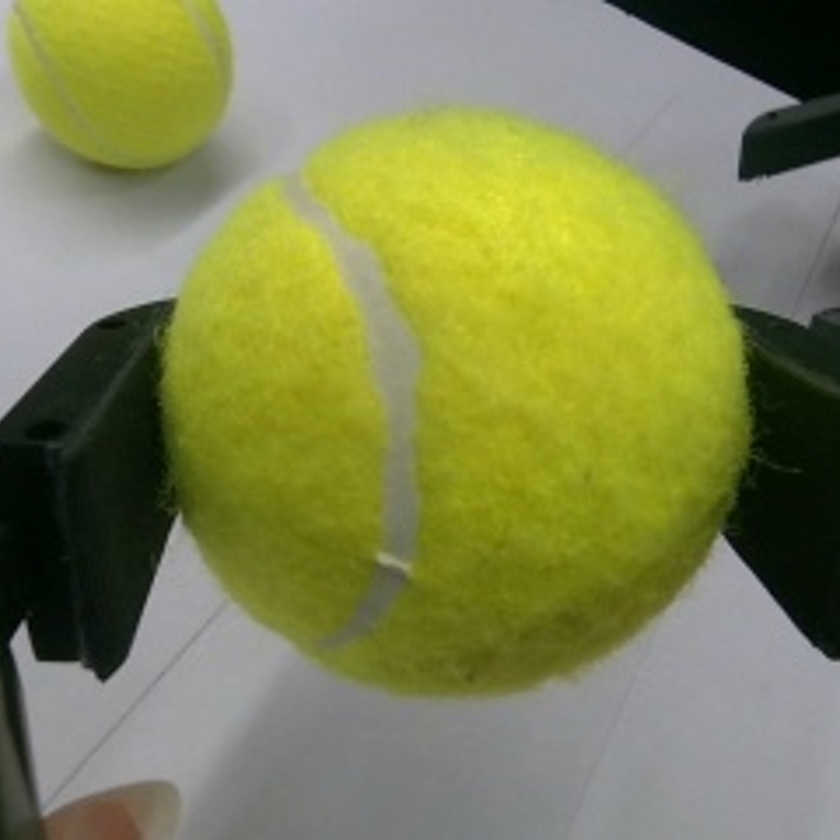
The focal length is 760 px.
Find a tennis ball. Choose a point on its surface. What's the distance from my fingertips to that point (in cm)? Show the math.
Where the fingertips would meet: at (422, 387), depth ≈ 10.8 cm
Tennis ball: at (456, 404), depth ≈ 7.4 cm
Ahead = object depth − fingertip depth = 7.4 − 10.8 = -3.4 cm
Right of the fingertips ≈ 0.2 cm
Down from the fingertips ≈ 0.3 cm
Straight-line distance = √(ahead² + right² + down²) = √((-3.4)² + 0.2² + 0.3²) = 3.4 cm
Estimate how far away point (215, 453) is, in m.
0.08
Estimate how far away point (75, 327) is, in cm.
21.5
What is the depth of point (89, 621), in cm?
8.0
